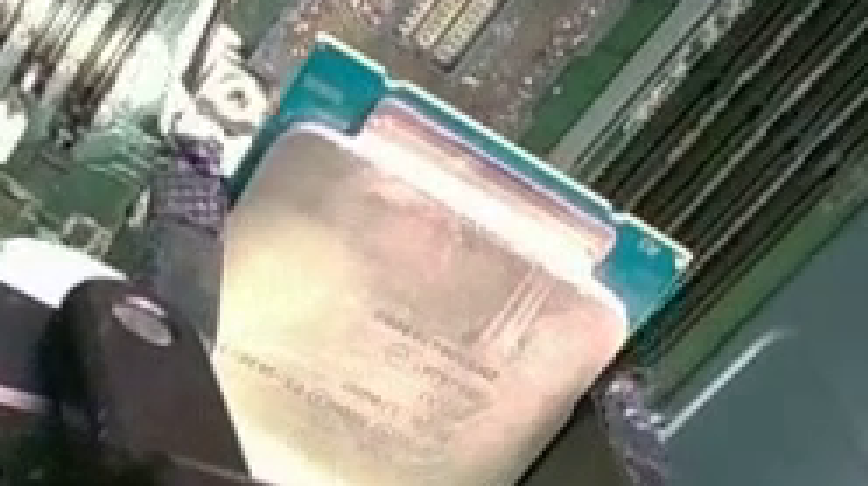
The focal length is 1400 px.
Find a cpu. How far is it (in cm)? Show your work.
Position in the image: (428, 295)
Edge pixels: (224, 221), (559, 426)
Apparent size = √((559 - 224)² + (426 - 221)²) = 393 px
Real size ≈ 4.2 cm
Distance = focal length · real size / apparent size = 1400 · 4.2 / 393 = 15.0 cm
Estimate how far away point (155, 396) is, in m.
0.103
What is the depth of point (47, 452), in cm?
10.6
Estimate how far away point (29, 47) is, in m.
0.255
